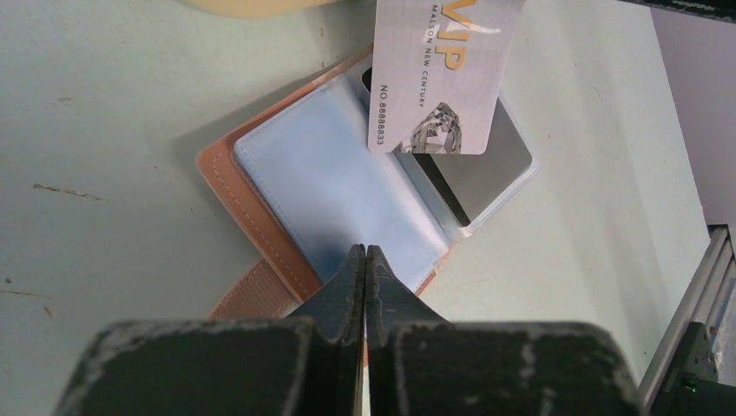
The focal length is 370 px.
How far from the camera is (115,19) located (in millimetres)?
116

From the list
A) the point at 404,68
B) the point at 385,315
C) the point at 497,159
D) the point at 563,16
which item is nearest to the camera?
the point at 385,315

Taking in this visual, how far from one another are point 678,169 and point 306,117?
47.6 centimetres

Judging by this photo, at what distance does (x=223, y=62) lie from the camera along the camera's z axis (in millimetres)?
135

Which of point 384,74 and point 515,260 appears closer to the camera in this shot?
point 384,74

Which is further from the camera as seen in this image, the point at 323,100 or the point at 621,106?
the point at 621,106

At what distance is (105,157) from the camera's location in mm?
111

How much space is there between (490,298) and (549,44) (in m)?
0.20

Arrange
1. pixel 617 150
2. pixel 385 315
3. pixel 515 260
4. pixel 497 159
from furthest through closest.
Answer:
1. pixel 617 150
2. pixel 515 260
3. pixel 497 159
4. pixel 385 315

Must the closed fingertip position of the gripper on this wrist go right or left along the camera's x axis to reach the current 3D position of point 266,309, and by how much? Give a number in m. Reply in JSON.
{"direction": "left", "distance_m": 0.036}

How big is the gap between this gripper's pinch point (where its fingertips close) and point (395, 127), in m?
0.05

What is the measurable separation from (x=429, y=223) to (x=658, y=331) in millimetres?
312

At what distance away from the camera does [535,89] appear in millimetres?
260

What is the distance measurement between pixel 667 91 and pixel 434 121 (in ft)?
1.44

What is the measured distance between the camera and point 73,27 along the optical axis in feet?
0.36

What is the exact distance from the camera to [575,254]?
0.875 feet

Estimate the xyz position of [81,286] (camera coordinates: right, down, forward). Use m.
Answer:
(-0.081, 0.022, 0.104)

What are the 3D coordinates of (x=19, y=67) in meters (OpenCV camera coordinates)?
(-0.096, -0.039, 0.102)

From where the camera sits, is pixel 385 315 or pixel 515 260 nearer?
pixel 385 315

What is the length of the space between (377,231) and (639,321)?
29.5 cm

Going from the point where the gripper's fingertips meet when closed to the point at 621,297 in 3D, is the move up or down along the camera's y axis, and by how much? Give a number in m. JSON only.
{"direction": "down", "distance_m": 0.055}

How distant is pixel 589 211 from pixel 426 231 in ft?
0.61

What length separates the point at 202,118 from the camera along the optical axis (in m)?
0.13

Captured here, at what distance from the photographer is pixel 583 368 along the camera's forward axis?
3.1 centimetres

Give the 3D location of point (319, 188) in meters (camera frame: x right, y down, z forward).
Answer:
(-0.019, -0.008, 0.141)

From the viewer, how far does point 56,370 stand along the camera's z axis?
3.91 inches

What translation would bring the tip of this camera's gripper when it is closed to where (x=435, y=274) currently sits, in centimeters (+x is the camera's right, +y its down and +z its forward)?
(3.3, 1.3, 2.8)
